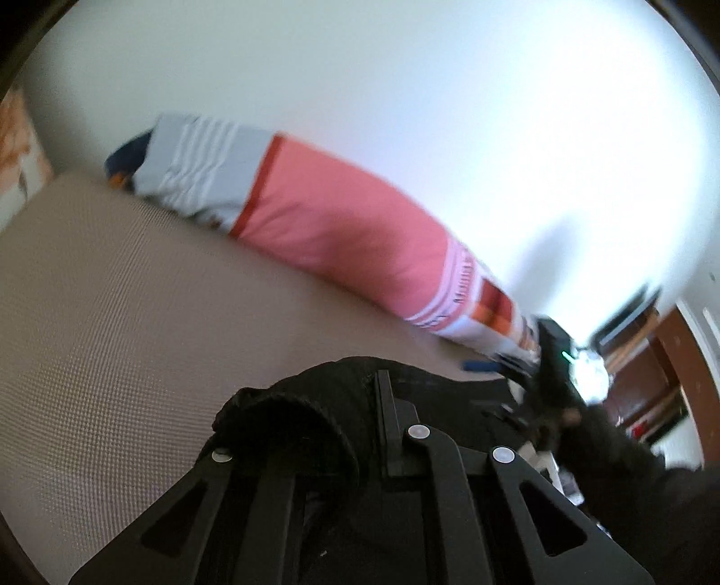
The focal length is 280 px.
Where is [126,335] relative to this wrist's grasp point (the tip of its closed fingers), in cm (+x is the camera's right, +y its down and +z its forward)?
(-17.9, -1.1, 2.3)

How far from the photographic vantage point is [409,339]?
445mm

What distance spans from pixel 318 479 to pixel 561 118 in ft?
1.871

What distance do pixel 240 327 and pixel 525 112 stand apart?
19.41 inches

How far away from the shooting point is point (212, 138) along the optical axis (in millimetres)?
227

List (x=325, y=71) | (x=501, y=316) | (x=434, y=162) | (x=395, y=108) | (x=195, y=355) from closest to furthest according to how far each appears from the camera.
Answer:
1. (x=195, y=355)
2. (x=325, y=71)
3. (x=395, y=108)
4. (x=434, y=162)
5. (x=501, y=316)

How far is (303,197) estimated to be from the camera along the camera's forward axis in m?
0.280

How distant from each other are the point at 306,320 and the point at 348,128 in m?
0.240

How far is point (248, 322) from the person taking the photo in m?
0.250

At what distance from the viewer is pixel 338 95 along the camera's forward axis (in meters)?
0.259

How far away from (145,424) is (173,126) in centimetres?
29.6

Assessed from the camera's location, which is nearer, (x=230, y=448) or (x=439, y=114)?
(x=230, y=448)

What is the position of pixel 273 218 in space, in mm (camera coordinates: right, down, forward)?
(-95, -92, 278)

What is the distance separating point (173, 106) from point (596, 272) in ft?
3.727

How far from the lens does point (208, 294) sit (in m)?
0.233

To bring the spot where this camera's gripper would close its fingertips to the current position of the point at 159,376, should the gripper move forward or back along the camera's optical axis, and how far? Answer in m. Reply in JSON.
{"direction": "forward", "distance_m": 0.029}

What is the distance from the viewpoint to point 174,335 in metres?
0.187

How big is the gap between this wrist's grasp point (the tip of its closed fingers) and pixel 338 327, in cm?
21.1

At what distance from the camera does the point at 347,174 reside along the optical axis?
0.997 ft

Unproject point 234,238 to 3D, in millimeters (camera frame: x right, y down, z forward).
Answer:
(-148, -77, 294)

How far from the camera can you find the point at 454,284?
41.4 cm

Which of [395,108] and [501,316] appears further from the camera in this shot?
[501,316]

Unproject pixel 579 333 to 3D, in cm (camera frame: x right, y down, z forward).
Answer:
(108.9, 14.6, 106.5)

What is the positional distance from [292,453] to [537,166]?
0.534 m

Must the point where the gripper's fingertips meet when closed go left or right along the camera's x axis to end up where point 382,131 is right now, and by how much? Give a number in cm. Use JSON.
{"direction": "right", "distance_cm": 2.7}

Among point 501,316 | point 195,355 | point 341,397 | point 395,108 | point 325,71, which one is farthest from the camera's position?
point 501,316
